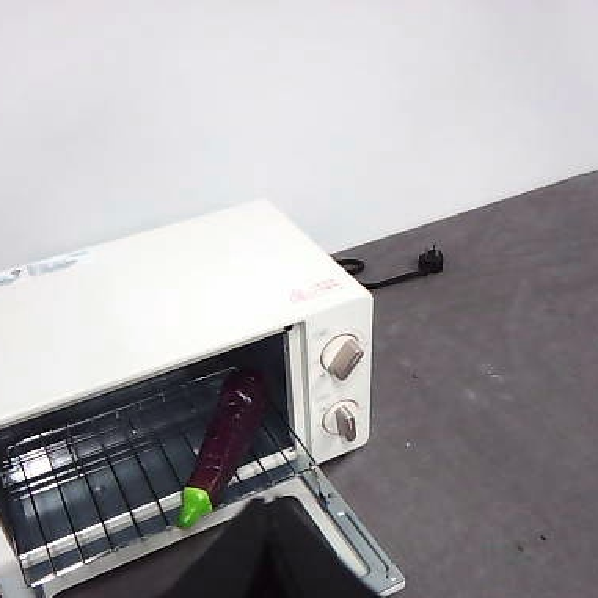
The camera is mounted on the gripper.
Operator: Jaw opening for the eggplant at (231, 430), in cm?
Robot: 3.4
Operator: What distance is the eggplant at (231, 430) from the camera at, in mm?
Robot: 604
